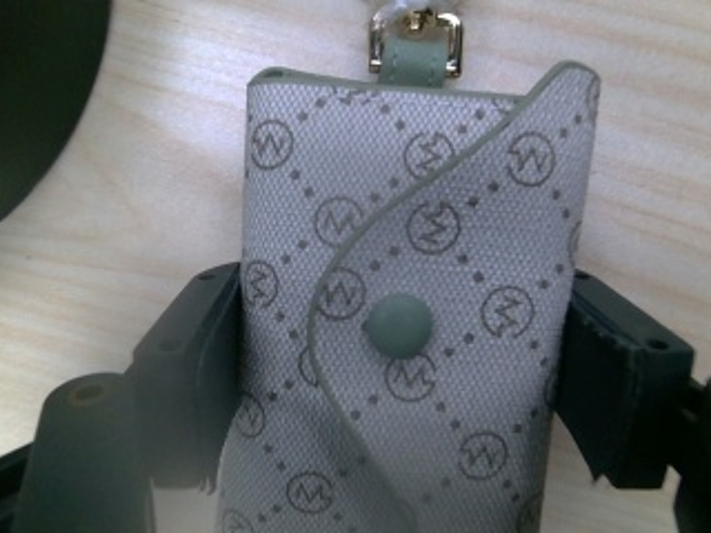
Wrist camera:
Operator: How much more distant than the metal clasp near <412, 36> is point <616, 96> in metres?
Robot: 0.022
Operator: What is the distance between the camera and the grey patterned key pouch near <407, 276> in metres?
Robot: 0.067
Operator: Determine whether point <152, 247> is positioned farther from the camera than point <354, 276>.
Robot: Yes.
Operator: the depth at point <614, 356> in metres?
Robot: 0.066
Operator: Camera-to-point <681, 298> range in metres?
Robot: 0.105
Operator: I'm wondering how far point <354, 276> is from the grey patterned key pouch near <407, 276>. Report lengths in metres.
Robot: 0.007
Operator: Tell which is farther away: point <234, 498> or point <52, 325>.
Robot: point <52, 325>
